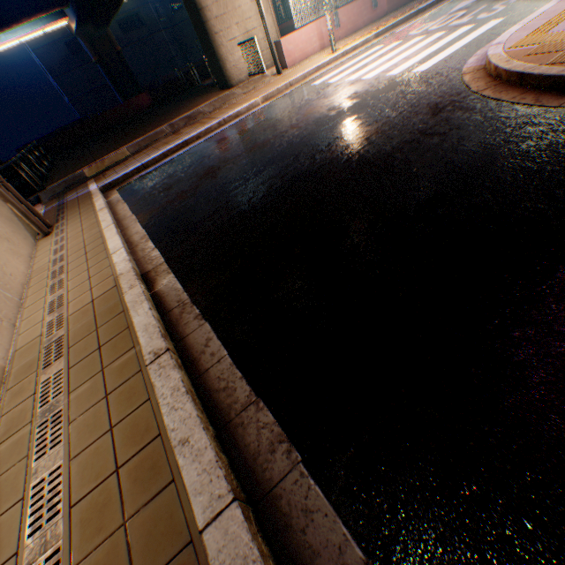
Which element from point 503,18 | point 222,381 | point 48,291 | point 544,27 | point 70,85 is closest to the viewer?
point 222,381

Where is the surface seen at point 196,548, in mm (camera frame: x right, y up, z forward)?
(-440, -1361, 1444)

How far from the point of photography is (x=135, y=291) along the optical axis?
3.43 m

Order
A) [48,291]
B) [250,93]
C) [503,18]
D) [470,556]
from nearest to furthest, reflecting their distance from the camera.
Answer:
[470,556] < [48,291] < [503,18] < [250,93]

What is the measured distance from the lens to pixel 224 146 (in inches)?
299

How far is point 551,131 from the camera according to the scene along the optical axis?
3240 mm

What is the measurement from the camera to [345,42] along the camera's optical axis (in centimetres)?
1183

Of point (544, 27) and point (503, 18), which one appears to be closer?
point (544, 27)

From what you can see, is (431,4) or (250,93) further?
(431,4)

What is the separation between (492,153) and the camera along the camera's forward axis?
333cm

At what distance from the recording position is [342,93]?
7.33m

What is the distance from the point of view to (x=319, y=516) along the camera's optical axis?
1526mm

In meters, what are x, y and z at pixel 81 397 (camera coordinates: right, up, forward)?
(-1.76, -1.01, 2.47)

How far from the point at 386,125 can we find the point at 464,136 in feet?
4.94

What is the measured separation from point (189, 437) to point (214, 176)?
18.0 ft

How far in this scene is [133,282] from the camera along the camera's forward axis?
142 inches

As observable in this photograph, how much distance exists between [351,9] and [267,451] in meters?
16.7

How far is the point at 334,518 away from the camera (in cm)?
150

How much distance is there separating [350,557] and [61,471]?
202 cm

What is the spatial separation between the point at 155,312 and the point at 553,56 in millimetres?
6537

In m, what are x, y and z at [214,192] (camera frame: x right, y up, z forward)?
(-1.33, 1.75, 5.48)

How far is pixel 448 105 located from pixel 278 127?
3864mm
